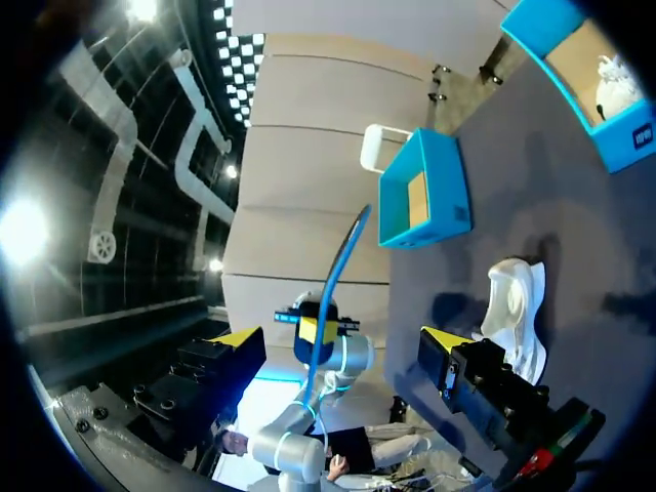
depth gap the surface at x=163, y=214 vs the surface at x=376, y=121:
1.69m
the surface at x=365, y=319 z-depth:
1.87m
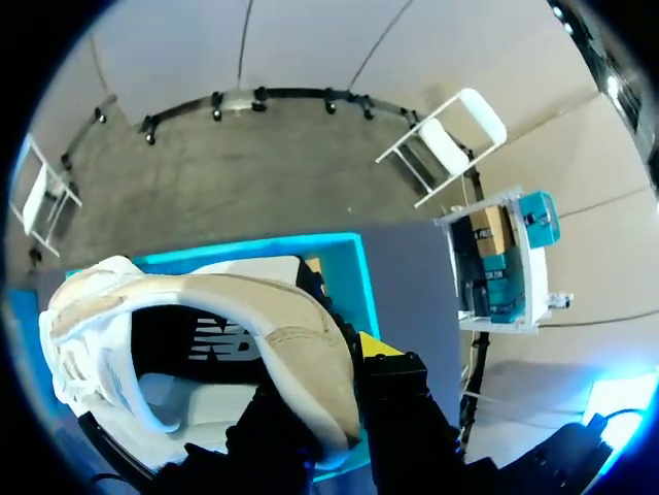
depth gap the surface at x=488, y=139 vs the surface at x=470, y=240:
0.48m
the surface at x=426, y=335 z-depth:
0.42m
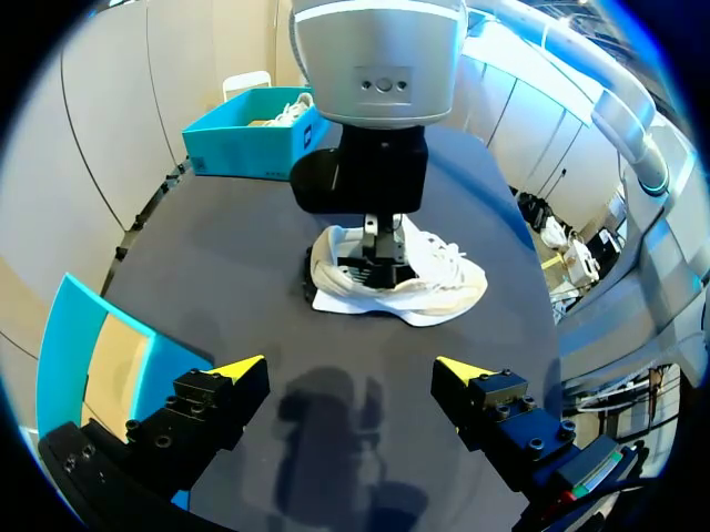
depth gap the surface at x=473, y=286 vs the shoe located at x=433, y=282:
0.04m
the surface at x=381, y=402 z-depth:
0.28m
